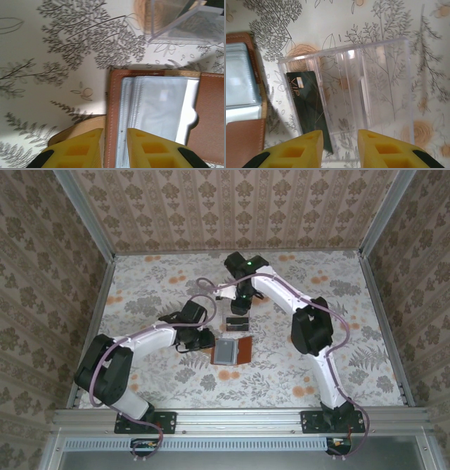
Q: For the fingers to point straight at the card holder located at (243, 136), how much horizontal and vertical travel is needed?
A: Left by 108 millimeters / down by 46 millimeters.
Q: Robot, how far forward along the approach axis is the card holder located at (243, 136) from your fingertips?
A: ~43 millimeters.
